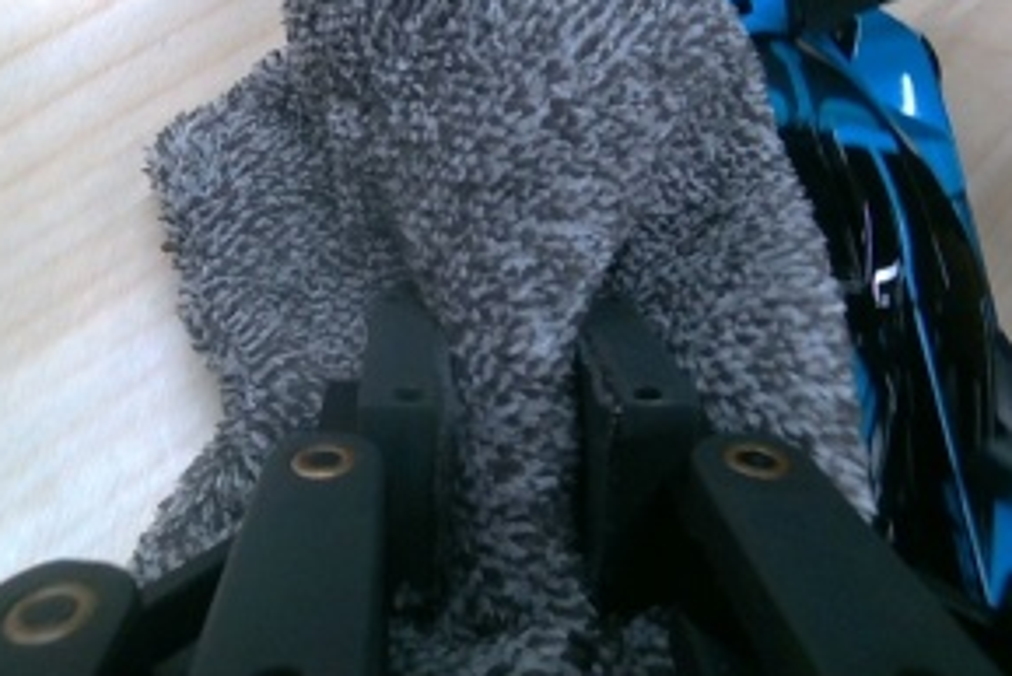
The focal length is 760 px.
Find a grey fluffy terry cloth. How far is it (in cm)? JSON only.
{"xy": [498, 145], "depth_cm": 7.6}
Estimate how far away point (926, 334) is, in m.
0.105
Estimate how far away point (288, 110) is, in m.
0.100
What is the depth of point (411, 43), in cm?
8.1
